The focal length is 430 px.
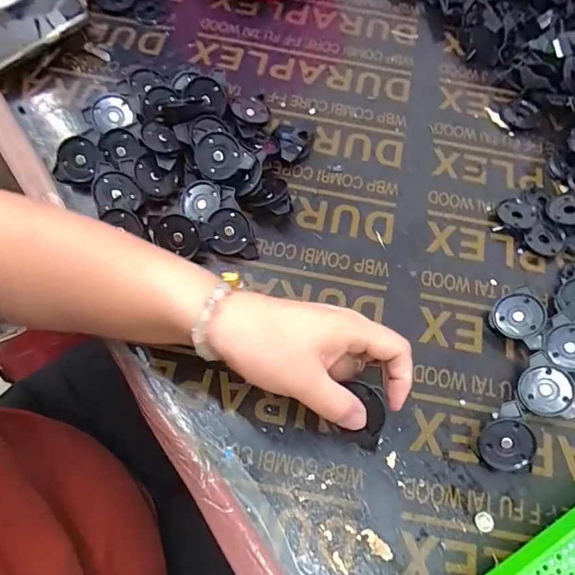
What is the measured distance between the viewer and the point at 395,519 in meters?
0.323

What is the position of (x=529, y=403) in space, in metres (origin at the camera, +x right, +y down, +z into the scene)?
(0.208, 0.101, 0.358)

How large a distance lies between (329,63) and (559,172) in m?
0.292

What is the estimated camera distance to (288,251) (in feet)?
1.405

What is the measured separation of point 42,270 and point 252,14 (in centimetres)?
44.2

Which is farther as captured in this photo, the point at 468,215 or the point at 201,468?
the point at 468,215

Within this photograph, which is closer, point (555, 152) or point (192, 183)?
point (192, 183)

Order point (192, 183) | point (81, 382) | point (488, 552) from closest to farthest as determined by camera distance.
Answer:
1. point (488, 552)
2. point (192, 183)
3. point (81, 382)

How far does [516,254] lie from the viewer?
43.9cm

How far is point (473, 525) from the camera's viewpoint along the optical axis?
32.3 cm

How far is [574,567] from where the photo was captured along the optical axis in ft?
0.988

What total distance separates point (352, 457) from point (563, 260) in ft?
0.973

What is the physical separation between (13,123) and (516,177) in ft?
1.754

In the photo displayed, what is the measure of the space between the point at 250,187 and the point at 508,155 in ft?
0.984

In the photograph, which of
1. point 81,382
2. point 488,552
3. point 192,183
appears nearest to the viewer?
point 488,552

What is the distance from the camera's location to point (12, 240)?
11.64 inches

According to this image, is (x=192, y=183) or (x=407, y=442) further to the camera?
(x=192, y=183)

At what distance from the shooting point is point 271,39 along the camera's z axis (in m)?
0.554

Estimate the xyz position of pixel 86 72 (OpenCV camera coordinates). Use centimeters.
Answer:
(-22.8, -24.0, 52.0)

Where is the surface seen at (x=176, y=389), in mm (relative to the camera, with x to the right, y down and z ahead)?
(-96, 90, 365)

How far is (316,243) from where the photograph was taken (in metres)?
0.432

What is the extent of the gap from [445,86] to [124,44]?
38.7 centimetres

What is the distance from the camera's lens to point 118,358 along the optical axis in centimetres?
38.2
